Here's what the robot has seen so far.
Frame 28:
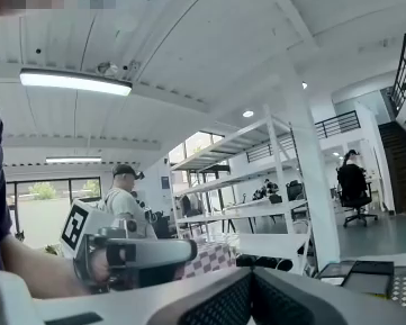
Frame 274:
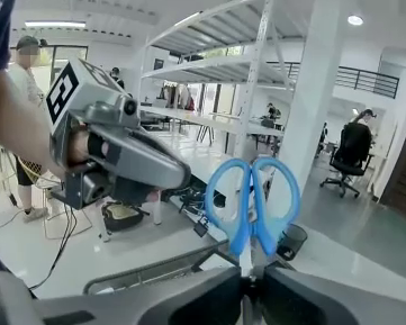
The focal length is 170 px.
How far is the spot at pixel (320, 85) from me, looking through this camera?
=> 3.1 feet.
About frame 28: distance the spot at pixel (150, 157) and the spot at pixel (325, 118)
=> 22.1 feet.
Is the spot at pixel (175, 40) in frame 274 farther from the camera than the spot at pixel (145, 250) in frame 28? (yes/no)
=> Yes.
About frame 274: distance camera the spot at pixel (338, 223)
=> 4.1 feet.
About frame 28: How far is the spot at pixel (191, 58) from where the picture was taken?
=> 6.4 feet.
